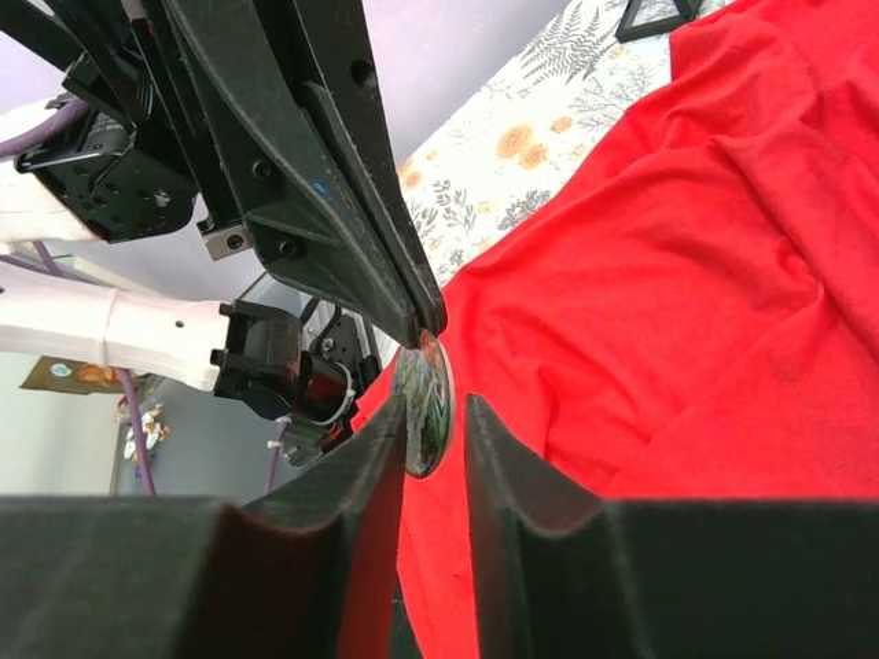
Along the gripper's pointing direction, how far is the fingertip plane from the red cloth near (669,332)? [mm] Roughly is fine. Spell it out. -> One hundred fifty-one millimetres.
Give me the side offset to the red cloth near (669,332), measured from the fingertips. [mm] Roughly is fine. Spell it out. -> One hundred fifty-three millimetres right.
